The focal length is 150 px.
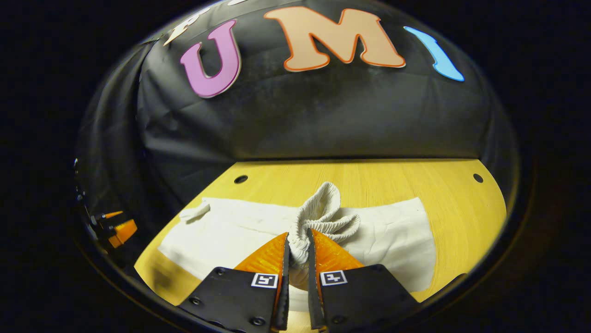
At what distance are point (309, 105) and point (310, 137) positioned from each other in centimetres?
12.7

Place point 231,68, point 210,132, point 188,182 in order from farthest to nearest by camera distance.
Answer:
point 188,182
point 210,132
point 231,68

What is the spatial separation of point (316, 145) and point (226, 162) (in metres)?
0.476

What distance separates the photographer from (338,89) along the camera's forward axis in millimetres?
377

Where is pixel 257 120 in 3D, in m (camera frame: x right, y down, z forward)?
(-0.146, -0.213, 0.512)

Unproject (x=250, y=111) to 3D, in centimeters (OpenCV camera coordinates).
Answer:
(-16.9, -24.5, 48.9)

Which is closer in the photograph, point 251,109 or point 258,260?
point 258,260

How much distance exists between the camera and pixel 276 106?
46.0cm

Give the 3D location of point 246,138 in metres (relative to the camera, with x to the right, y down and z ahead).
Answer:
(-0.212, -0.156, 0.594)

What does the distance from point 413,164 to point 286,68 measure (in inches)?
22.72

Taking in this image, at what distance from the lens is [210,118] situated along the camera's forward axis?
53.8 centimetres

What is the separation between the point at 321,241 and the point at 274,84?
492 millimetres

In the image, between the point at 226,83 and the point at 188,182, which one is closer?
the point at 226,83

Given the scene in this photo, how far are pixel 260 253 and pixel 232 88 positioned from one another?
564 millimetres

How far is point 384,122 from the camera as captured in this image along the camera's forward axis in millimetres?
398

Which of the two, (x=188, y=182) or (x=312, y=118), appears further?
(x=188, y=182)

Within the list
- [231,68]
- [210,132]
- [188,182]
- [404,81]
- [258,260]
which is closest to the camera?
[258,260]

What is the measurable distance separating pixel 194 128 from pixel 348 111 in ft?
2.188

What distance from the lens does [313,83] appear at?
1.252ft

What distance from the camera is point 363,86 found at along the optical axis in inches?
13.73

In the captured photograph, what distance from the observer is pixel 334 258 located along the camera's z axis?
0.257 feet

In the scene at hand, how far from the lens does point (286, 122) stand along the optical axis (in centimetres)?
49.4

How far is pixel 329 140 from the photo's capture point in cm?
48.9
